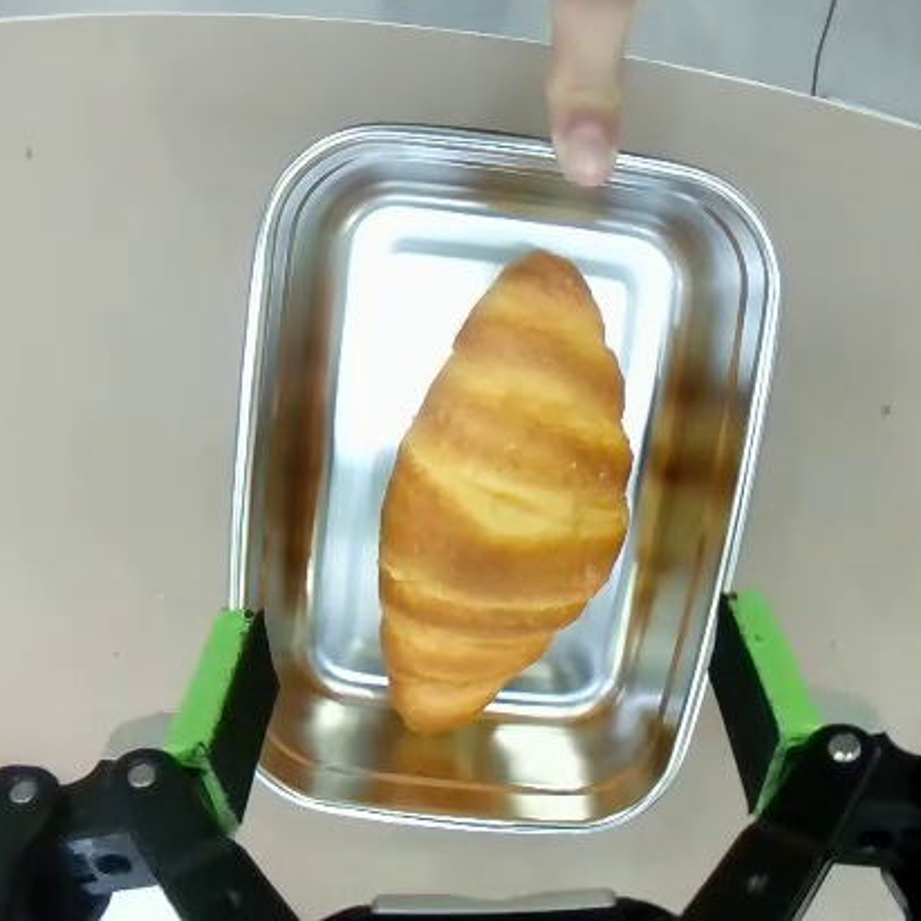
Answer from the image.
Input: Could you tell me whether the croissant near x=507, y=487 would fit into a gap 0.1 meters wide?
A. No
B. Yes
Output: B
